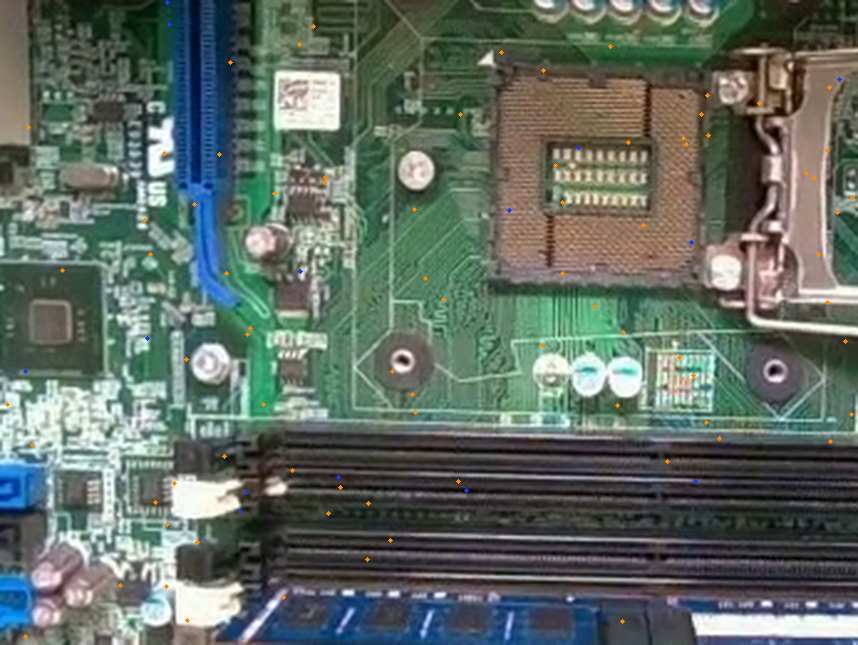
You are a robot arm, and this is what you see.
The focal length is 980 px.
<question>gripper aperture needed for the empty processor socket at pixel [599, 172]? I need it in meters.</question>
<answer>0.039</answer>
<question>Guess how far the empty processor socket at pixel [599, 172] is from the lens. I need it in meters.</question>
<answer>0.194</answer>
